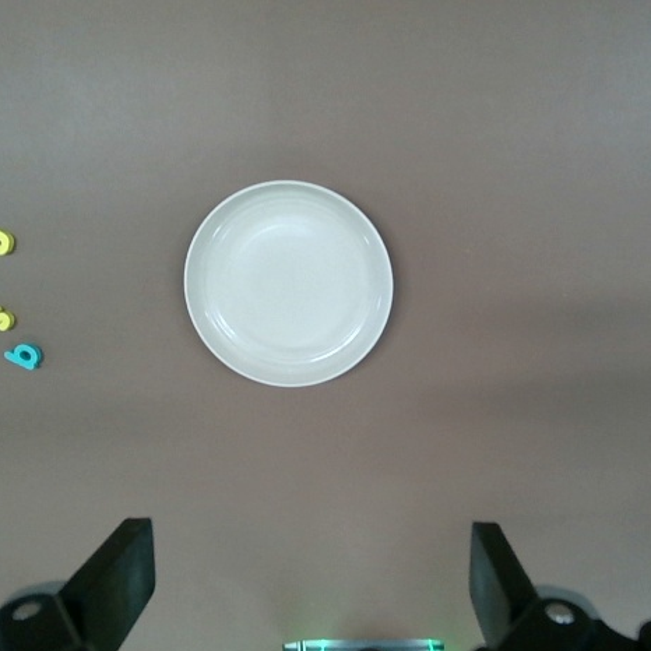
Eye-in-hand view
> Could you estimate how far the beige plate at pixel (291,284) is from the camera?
I'd estimate 53.5 centimetres.
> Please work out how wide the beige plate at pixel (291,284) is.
Maybe 20.2 centimetres.
